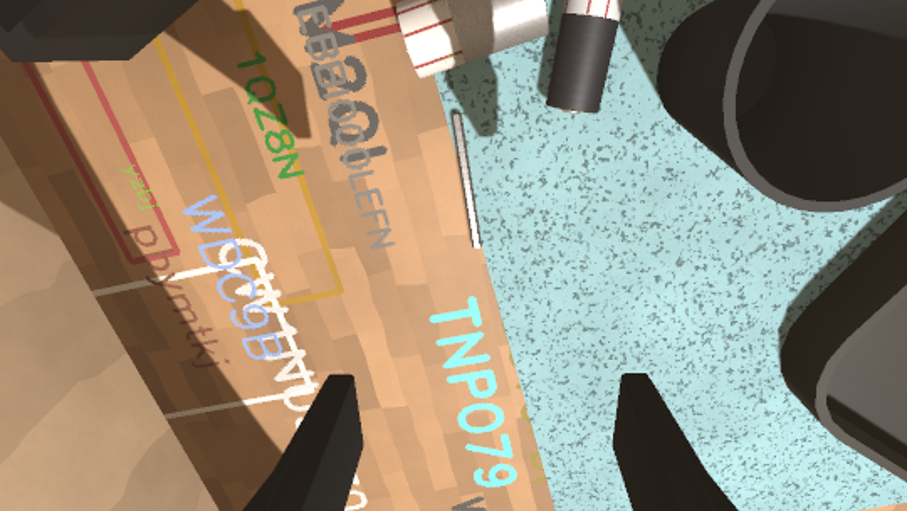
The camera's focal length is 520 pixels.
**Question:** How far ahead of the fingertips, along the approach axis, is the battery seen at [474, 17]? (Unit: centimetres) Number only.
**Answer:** 10.2

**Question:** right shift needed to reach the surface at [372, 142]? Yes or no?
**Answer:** no

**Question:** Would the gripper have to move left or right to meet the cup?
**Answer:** right

